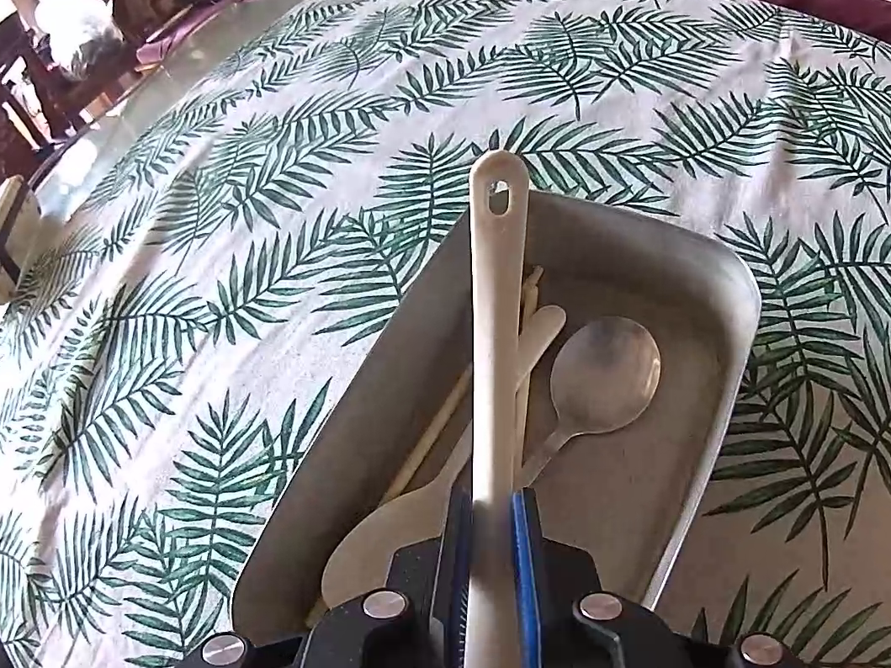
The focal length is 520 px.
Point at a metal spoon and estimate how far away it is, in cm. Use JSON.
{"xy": [600, 370], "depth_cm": 20.6}
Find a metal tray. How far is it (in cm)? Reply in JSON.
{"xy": [713, 349], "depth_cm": 21.1}
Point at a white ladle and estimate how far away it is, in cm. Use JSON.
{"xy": [496, 349], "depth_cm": 12.6}
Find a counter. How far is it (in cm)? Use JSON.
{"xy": [242, 214], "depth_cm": 32.6}
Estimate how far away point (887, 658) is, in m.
0.142
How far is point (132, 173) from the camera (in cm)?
41.6
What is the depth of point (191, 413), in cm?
25.5
